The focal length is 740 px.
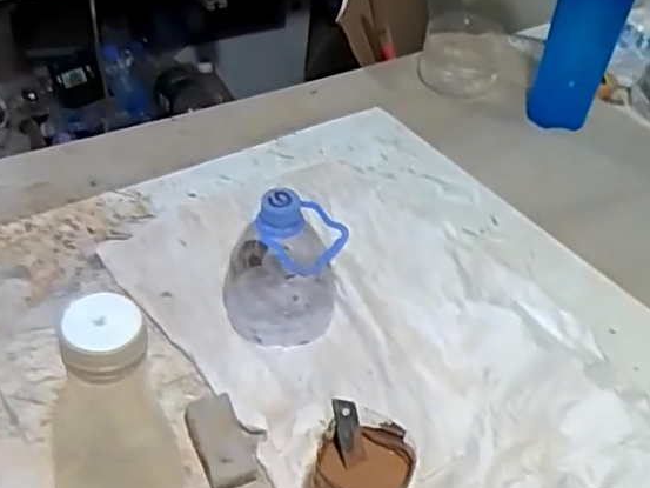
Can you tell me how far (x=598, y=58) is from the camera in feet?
2.956

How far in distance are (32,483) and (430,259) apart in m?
0.405

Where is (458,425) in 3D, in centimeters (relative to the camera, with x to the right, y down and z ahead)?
(10.5, 14.3, 58.3)

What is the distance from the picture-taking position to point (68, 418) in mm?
374

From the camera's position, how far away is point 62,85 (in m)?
1.692

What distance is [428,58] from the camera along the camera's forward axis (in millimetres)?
1044

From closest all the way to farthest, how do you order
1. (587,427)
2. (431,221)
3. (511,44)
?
(587,427)
(431,221)
(511,44)

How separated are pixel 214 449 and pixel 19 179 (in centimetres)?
43.6

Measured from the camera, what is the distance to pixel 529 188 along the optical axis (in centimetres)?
87.7

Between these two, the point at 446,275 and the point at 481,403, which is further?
the point at 446,275

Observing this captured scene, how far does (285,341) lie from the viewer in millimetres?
641

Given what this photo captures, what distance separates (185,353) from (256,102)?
1.438 ft

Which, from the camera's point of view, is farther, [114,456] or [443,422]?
[443,422]

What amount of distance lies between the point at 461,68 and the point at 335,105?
0.181 metres

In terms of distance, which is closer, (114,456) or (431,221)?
(114,456)

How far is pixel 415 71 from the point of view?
1.052 m

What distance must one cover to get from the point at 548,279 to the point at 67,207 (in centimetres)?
49.2

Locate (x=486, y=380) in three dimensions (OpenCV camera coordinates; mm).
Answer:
(130, 112, 607)

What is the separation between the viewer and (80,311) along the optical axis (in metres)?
0.335

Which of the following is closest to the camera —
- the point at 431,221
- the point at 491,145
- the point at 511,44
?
the point at 431,221

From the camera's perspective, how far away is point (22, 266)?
0.688m

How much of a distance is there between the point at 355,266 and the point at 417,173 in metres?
0.184

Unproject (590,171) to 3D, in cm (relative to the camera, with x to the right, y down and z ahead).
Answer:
(31.0, -8.4, 89.0)
